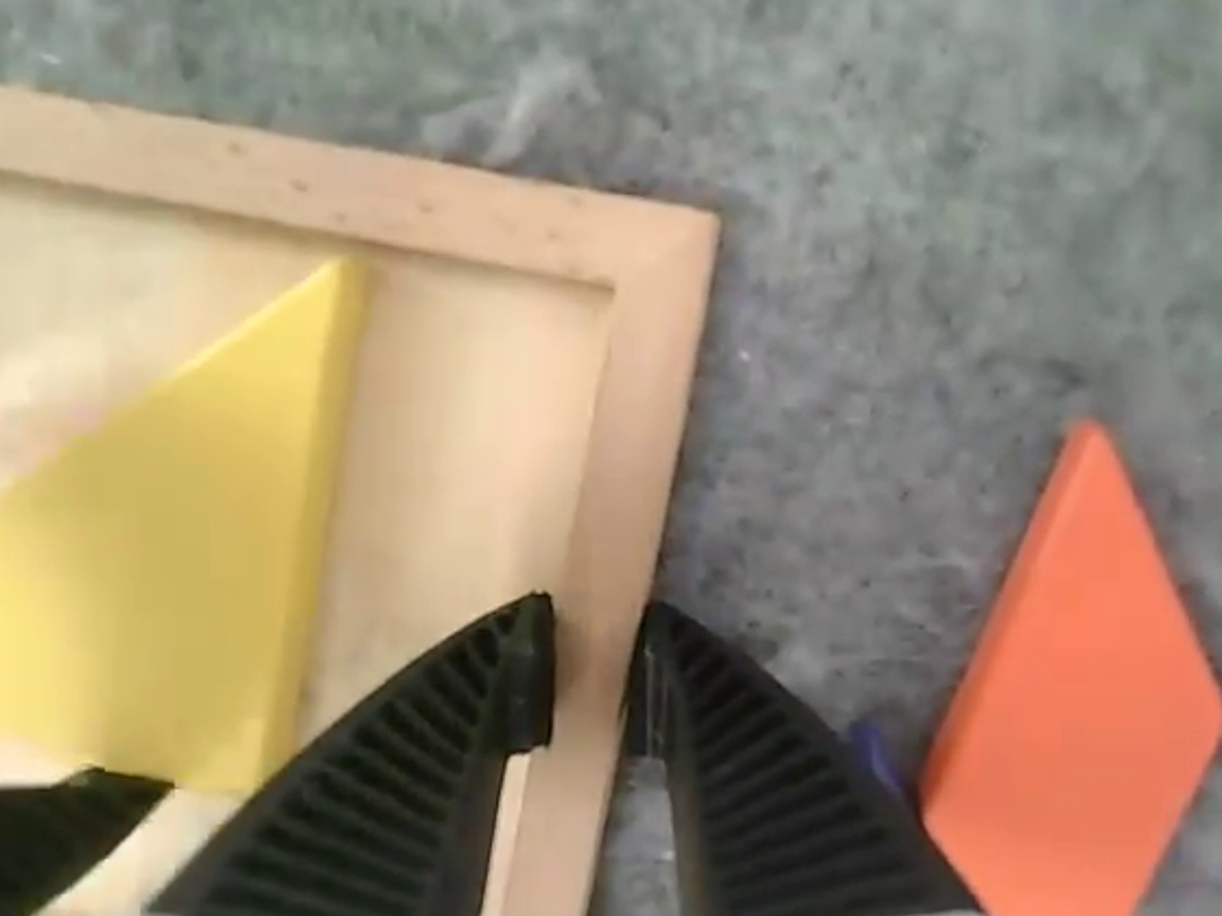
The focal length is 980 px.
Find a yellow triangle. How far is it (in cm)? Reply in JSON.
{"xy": [121, 611], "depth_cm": 12.3}
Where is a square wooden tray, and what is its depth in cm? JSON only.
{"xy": [530, 344], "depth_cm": 11.7}
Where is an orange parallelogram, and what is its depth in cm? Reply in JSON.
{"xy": [1083, 726], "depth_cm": 10.8}
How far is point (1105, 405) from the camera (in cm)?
11.1
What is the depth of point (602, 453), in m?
0.114
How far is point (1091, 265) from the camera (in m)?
0.110
